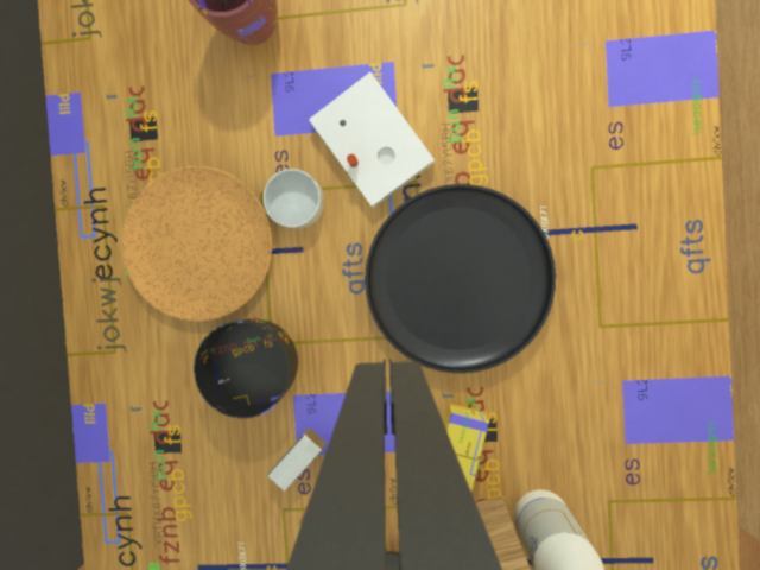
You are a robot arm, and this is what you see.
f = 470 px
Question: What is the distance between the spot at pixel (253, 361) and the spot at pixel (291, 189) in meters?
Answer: 0.175 m

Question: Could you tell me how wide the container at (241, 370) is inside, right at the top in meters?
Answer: 0.089 m

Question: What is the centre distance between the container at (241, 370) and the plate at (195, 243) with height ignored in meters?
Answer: 0.131 m

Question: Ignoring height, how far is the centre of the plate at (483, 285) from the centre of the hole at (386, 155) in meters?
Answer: 0.135 m

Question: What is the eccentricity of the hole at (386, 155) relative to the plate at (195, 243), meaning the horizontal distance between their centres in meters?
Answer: 0.206 m

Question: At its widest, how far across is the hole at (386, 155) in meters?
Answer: 0.017 m

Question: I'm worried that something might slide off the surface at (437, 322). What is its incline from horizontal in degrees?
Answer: 0 deg

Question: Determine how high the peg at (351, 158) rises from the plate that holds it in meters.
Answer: 0.015 m

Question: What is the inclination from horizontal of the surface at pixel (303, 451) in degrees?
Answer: 0 deg

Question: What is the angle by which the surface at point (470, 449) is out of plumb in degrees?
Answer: 90 deg

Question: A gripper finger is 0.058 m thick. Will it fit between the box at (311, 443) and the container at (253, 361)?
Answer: No

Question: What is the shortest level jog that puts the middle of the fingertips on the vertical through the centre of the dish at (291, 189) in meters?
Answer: 0.145 m

